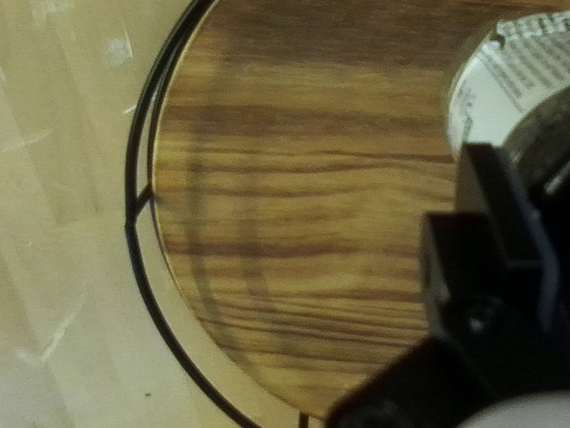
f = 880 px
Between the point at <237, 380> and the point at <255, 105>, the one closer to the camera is the point at <255, 105>.
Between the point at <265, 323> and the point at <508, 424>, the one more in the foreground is the point at <508, 424>.
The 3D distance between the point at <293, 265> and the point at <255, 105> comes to 6.6 cm.
